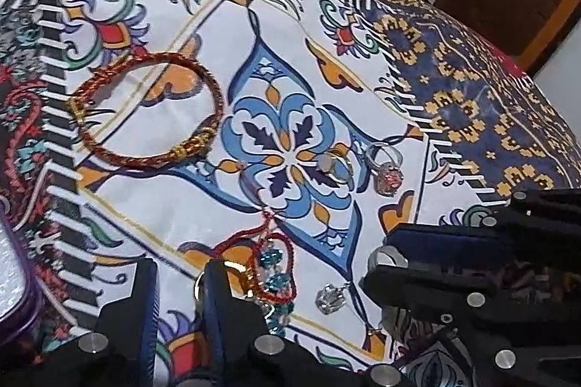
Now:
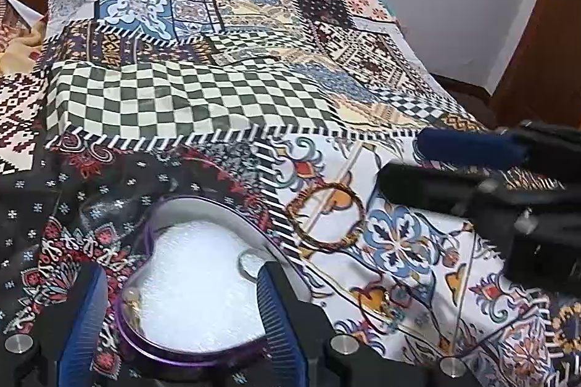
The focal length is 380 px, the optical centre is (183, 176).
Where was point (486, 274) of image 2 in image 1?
[449, 211]
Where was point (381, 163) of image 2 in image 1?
[259, 24]
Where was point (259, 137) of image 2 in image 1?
out of view
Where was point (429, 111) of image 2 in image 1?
out of view
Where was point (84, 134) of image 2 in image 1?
out of view
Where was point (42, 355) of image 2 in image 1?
on the gripper
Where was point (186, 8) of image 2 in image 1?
out of view
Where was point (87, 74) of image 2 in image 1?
out of view
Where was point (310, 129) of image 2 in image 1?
out of view
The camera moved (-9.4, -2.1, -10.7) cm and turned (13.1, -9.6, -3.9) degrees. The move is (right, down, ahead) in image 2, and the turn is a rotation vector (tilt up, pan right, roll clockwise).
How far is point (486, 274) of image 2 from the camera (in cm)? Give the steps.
Match in image 1: (449, 211)
Lens distortion: too large to triangulate
Depth by eye ≈ 23.2 cm
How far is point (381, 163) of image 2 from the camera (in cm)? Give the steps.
Match in image 1: (259, 24)
Lens distortion: too large to triangulate
Depth by eye ≈ 29.3 cm
